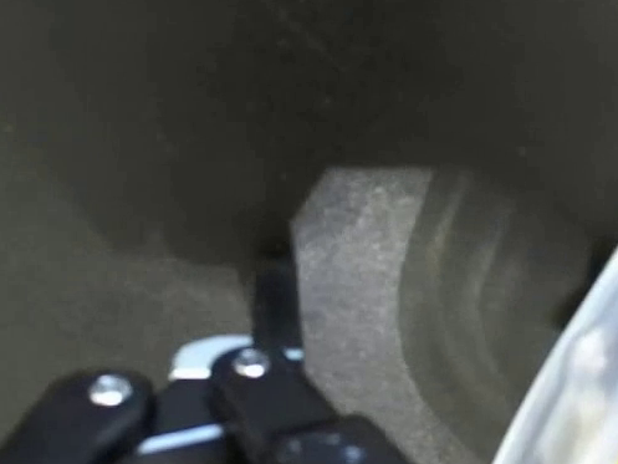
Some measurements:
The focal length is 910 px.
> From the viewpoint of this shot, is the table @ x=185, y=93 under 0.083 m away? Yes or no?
no
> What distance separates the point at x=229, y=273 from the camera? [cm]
17.2 cm
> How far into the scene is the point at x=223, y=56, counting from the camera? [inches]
6.2 in
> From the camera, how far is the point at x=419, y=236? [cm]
17.0 cm
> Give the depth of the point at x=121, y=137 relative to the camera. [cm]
16.2 cm
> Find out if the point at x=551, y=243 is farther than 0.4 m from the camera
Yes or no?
no
